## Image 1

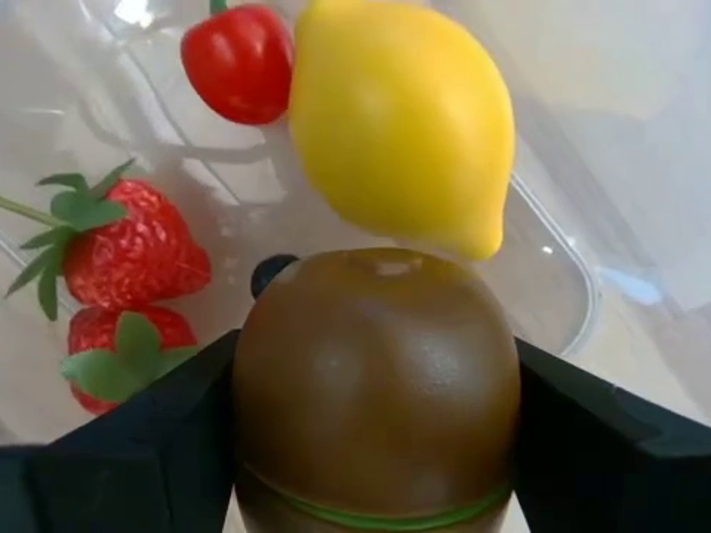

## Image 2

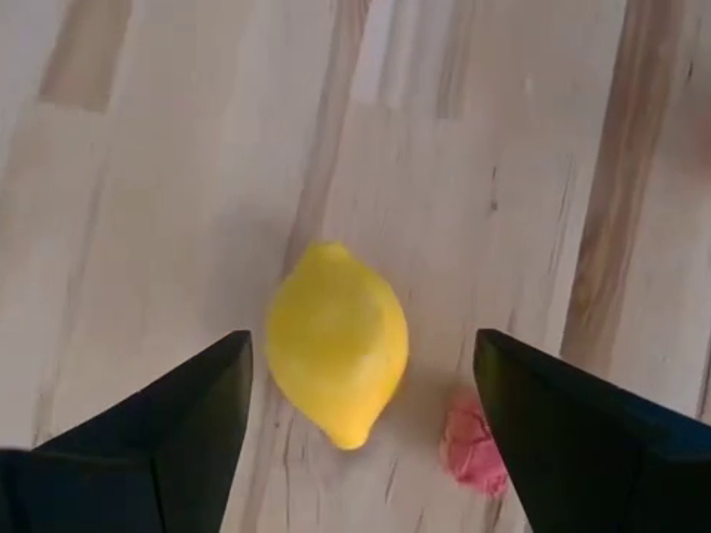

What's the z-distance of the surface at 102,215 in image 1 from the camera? 10.1 cm
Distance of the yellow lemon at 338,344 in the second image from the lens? 13.1 cm
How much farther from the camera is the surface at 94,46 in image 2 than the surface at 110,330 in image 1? 7.8 cm
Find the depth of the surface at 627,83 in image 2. 16.9 cm
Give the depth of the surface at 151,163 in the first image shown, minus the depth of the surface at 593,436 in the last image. 6.0 cm
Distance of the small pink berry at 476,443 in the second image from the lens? 14.5 cm
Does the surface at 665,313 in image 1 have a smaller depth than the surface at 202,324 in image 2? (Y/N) Y
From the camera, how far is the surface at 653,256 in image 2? 16.4 cm
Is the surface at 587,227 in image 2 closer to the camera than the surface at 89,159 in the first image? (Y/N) N
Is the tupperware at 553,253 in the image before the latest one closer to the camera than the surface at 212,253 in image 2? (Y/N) Y
